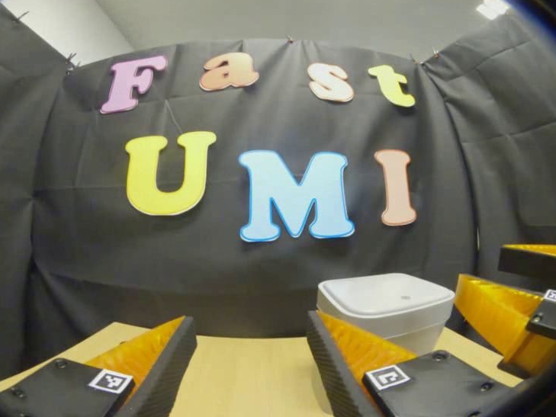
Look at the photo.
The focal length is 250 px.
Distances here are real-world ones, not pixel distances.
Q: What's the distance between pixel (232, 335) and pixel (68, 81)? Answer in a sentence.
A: The direct distance between pixel (232, 335) and pixel (68, 81) works out to 173.5 cm.
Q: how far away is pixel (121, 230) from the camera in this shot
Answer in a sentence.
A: The distance from the camera to pixel (121, 230) is 76.8 cm.
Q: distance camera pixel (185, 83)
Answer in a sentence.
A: The distance between the camera and pixel (185, 83) comes out to 91.6 cm.
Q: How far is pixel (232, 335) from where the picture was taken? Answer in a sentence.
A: Pixel (232, 335) is at a depth of 76.7 cm.
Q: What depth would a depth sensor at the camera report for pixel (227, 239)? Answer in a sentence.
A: Looking through the camera, pixel (227, 239) is about 80.6 cm away.
